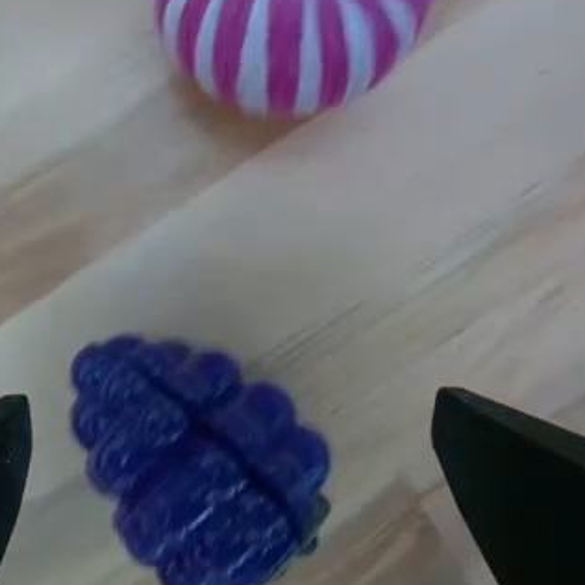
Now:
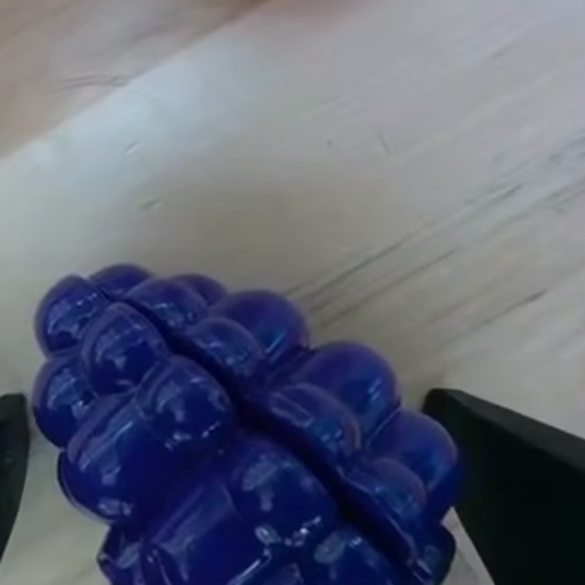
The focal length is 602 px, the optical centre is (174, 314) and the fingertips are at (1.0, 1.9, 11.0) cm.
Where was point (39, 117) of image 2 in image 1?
[116, 234]
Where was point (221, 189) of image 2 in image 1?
[234, 273]
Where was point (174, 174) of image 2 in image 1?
[203, 266]
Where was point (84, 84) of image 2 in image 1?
[144, 212]
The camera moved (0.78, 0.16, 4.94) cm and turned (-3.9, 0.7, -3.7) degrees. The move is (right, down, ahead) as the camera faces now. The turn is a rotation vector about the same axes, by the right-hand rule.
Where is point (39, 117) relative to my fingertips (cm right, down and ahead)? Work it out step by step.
In image 1: (116, 234)
Lens distortion: small
Corrected for the turn = (116, 234) rotated by (3.9, -0.7, 3.7) degrees = (115, 188)
Parallax in x = 115 − 39 = 76 px
Pixels from centre = 115 − 174 = -59 px
Depth = (focal length × move right − pixels from centre × move ahead) ÷ parallax = (602 × 0.78 − (-59) × 4.94) ÷ 76 = (469.56 − (-291.46)) ÷ 76 = 761.02 ÷ 76 = 10.0 cm
Right of the camera = (x − centre x) × depth ÷ focal length = (39 − 174) × 10.0 ÷ 602 = -2.2 cm
Down from the camera = (y − centre y) × depth ÷ focal length = (117 − 314) × 10.0 ÷ 602 = -3.3 cm
Offset = (right, down, depth) − fingertips = (-2.2, -3.3, 10.0) − (1.0, 1.9, 11.0) = (-3.2, -5.2, -1.0) cm
Is that point where the fingertips would close? no
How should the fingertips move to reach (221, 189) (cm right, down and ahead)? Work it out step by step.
In image 1: (234, 273)
Lens distortion: small
Corrected for the turn = (234, 273) rotated by (3.9, -0.7, 3.7) degrees = (231, 235)
Parallax in y = 235 − 189 = 46 px
Pixels from centre = 235 − 314 = -79 px
Depth = (focal length × move down − pixels from centre × move ahead) ÷ parallax = (602 × 0.16 − (-79) × 4.94) ÷ 46 = (96.32 − (-390.26)) ÷ 46 = 486.58 ÷ 46 = 10.6 cm
Right of the camera = (x − centre x) × depth ÷ focal length = (221 − 174) × 10.6 ÷ 602 = 0.8 cm
Down from the camera = (y − centre y) × depth ÷ focal length = (189 − 314) × 10.6 ÷ 602 = -2.2 cm
Offset = (right, down, depth) − fingertips = (0.8, -2.2, 10.6) − (1.0, 1.9, 11.0) = (-0.2, -4.1, -0.4) cm
Is that point where the fingertips would close? no
